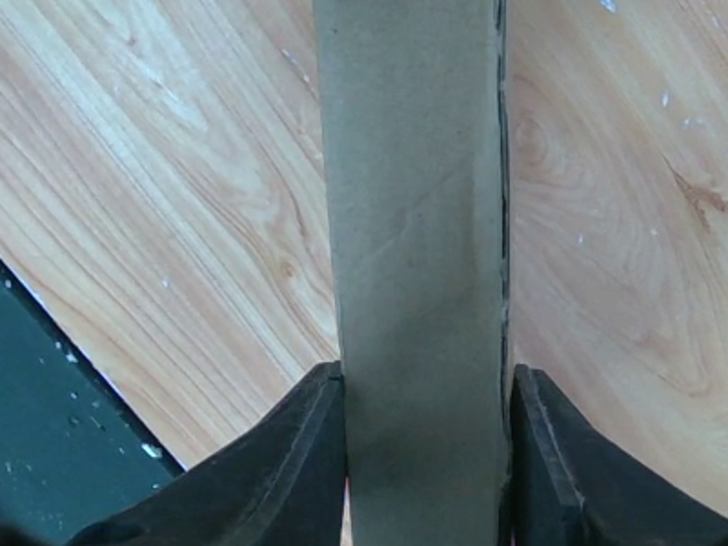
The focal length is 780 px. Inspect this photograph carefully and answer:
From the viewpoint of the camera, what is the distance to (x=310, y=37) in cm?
25.3

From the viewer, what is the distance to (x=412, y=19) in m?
0.117

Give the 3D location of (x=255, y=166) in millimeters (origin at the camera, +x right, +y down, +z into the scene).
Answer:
(-35, -35, 262)

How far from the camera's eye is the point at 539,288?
0.874ft

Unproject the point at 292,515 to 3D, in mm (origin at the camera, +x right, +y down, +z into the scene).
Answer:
(-8, 28, 92)

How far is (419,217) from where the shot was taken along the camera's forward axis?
12.6 cm

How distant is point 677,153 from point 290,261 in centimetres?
13.6

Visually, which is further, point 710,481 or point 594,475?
point 710,481

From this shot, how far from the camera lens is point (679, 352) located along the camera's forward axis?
0.269m

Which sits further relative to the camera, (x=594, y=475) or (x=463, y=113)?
(x=463, y=113)

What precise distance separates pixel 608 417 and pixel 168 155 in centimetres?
17.7

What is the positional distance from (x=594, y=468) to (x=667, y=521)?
0.018 m

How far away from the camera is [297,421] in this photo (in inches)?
4.40

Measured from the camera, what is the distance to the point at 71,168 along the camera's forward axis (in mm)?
264

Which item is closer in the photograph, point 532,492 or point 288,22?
point 532,492

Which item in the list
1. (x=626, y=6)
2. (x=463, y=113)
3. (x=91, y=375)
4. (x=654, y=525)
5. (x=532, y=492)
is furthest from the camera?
(x=91, y=375)

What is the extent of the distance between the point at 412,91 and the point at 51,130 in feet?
0.585

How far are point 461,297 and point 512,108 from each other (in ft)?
0.487

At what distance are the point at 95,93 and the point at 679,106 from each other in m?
0.191

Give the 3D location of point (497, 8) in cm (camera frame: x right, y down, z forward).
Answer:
(2.0, -3.9, 11.5)

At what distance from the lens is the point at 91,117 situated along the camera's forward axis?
0.855 ft

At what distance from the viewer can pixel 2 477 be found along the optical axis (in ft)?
0.920

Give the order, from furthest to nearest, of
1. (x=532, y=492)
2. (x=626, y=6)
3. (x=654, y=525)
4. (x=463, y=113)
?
1. (x=626, y=6)
2. (x=463, y=113)
3. (x=532, y=492)
4. (x=654, y=525)
